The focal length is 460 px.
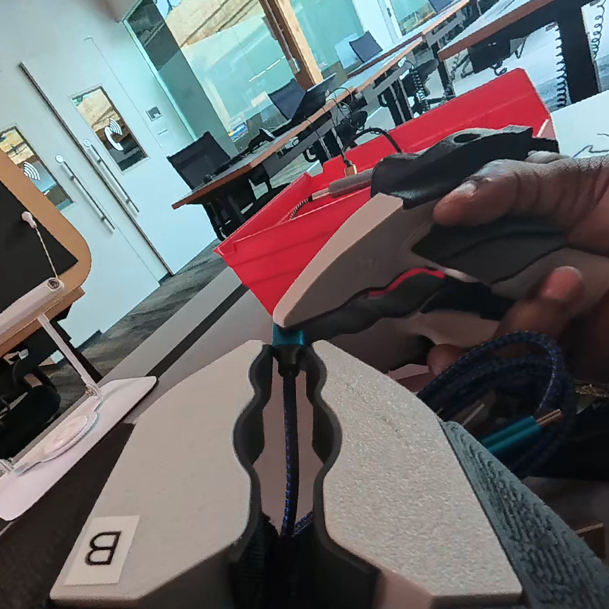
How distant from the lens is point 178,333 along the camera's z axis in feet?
2.345

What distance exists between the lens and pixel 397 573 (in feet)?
0.199

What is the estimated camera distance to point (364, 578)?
2.41 inches

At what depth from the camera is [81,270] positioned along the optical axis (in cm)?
56.9

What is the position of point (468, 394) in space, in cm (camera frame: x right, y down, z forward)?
(5.1, 3.0, 14.3)

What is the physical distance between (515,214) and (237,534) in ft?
0.456

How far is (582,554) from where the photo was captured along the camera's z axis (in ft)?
0.211

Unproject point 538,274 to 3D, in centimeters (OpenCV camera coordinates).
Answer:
(7.5, -0.7, 15.5)

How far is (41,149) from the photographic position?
4742 mm

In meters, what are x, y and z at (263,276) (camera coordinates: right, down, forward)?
(-0.047, -0.025, 0.518)

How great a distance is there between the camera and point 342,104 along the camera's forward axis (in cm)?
328.5

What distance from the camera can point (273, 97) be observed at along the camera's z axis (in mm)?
4416

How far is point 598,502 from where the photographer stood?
18.2 cm
